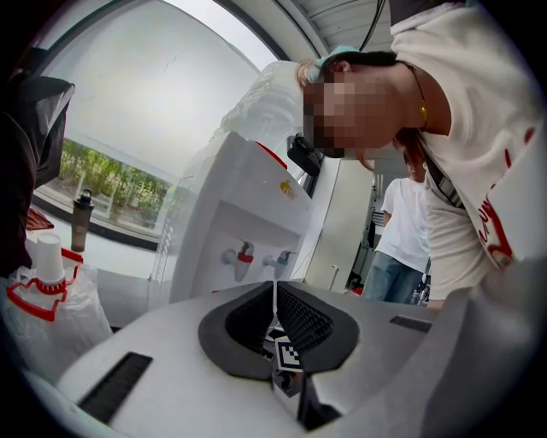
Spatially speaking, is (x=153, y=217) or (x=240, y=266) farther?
(x=153, y=217)

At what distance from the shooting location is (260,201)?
204mm

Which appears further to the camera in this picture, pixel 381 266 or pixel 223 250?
pixel 381 266

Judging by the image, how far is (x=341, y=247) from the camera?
1.16m

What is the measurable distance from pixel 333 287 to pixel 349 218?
0.70 metres

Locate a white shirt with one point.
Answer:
(402, 231)

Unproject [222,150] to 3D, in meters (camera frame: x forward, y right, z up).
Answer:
(0.145, -0.064, 0.087)

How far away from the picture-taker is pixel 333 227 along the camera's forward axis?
4.146 feet

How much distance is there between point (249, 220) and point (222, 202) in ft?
0.18

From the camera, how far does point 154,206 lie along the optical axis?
2.078 ft

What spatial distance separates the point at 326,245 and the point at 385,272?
0.69 metres

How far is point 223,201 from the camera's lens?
16.1 cm

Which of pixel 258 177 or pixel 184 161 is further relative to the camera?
pixel 184 161

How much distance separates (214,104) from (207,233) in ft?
3.37

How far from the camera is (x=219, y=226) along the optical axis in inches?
6.61

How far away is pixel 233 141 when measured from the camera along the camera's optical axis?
0.496ft

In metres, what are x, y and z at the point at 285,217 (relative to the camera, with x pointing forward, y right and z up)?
(0.265, 0.025, 0.003)

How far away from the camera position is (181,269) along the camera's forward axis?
13.6 cm

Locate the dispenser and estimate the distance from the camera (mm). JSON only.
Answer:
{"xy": [249, 231], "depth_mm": 208}
